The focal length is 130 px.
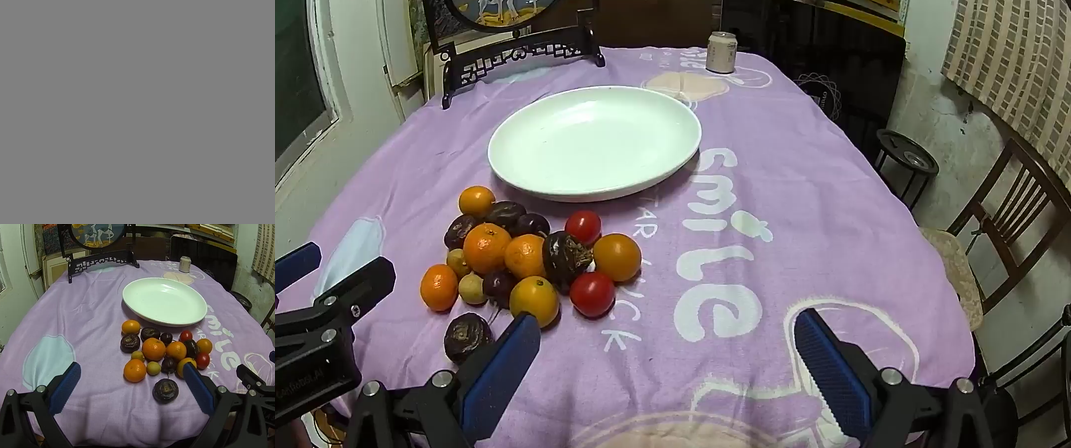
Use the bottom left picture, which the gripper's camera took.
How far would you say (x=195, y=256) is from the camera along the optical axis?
1.08 meters

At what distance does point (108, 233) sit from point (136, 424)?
0.73 meters

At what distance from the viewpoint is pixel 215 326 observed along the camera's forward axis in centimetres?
31.2

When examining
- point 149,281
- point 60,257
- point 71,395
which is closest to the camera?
point 71,395

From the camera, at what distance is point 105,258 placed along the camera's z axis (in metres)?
0.57

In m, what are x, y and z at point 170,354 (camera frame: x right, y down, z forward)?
(0.060, 0.034, 0.222)

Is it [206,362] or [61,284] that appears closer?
[206,362]

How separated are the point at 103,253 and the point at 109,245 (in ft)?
0.18

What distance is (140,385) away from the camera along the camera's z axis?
0.20 metres

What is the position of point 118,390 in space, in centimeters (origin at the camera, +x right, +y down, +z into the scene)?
(-3.0, 8.9, 19.3)

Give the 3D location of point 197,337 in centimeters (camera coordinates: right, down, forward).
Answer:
(14.7, 0.6, 28.2)

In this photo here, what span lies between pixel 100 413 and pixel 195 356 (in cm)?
19.4

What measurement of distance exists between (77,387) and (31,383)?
102 mm

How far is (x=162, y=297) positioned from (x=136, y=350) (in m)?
0.22

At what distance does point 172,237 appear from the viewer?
95.5cm

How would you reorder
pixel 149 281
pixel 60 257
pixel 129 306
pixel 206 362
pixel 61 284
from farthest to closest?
pixel 60 257 → pixel 61 284 → pixel 149 281 → pixel 129 306 → pixel 206 362

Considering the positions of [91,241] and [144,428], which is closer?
[144,428]

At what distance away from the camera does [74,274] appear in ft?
1.78

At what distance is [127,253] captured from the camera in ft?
2.00

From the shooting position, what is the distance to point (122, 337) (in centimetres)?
25.6

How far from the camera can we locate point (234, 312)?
0.36 m

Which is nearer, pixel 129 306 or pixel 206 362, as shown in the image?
pixel 206 362

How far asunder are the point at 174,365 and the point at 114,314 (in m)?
0.20
